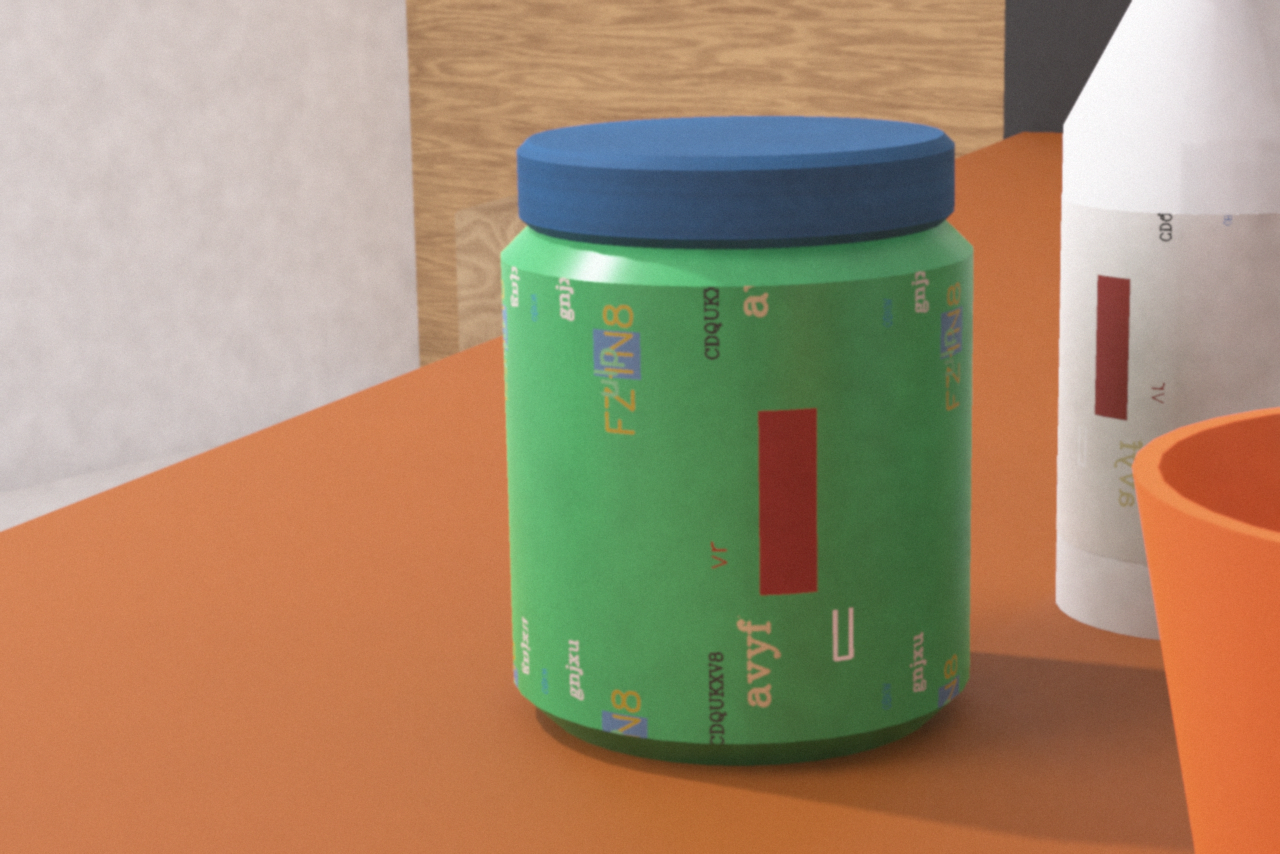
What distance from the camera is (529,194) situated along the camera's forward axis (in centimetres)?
41.6

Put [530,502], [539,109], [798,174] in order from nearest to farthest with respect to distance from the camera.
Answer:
[798,174] → [530,502] → [539,109]

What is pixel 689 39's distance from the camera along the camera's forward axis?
4.141 metres

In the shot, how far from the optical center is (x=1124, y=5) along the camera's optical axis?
1.433m

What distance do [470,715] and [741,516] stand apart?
7.4 cm

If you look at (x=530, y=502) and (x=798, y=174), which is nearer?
(x=798, y=174)

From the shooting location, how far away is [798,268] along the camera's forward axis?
39.5cm

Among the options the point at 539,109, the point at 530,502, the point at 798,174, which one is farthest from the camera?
the point at 539,109

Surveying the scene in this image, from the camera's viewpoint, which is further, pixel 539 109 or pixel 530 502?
pixel 539 109

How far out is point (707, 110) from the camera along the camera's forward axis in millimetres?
4142

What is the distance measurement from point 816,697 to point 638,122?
114 mm

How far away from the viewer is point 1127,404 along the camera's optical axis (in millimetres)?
474

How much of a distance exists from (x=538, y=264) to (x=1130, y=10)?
5.54 inches

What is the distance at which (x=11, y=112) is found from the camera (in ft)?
13.005

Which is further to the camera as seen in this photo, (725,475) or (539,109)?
(539,109)

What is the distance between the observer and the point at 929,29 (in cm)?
382.2

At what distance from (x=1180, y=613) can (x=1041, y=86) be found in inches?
47.76

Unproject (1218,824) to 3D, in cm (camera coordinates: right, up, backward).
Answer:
(6.7, -4.6, -28.6)

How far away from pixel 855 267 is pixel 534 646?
0.088 m

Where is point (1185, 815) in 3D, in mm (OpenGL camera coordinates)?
(86, -61, -389)

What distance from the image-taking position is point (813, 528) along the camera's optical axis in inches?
15.82

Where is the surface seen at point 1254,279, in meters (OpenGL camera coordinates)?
(0.115, 0.028, -0.462)

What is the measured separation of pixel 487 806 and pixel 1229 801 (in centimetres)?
15.0
